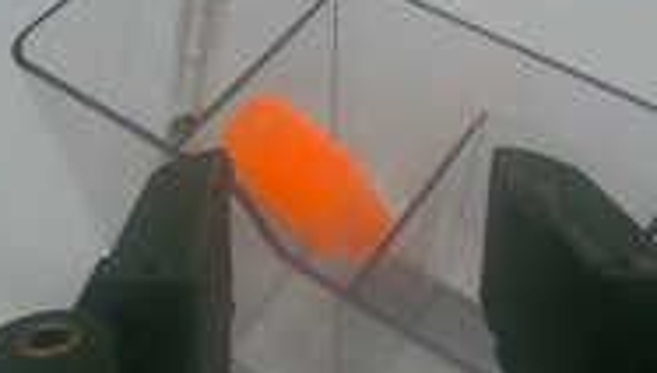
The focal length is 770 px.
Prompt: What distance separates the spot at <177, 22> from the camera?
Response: about 18.8 cm

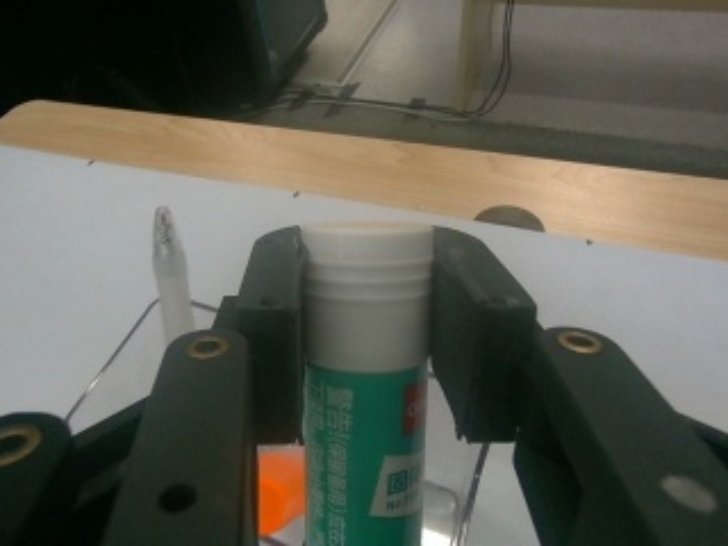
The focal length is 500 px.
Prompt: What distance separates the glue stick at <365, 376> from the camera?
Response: about 9.3 cm

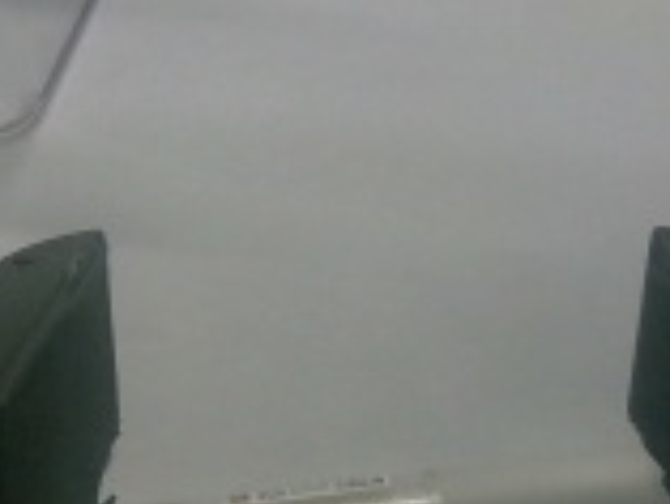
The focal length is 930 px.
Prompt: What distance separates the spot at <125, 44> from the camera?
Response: about 20.2 cm

